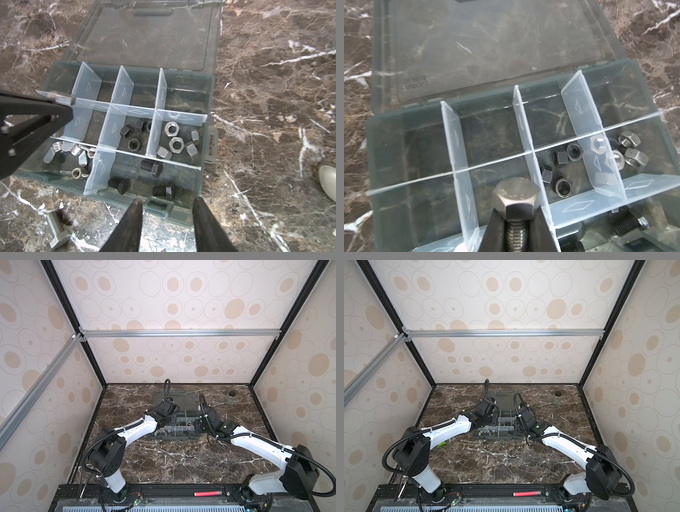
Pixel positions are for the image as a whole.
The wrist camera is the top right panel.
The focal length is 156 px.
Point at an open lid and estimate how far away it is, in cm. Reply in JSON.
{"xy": [488, 39], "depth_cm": 22.7}
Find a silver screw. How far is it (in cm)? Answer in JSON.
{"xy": [515, 194], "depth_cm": 7.7}
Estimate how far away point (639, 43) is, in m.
0.246
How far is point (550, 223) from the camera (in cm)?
13.3
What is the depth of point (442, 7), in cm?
23.1
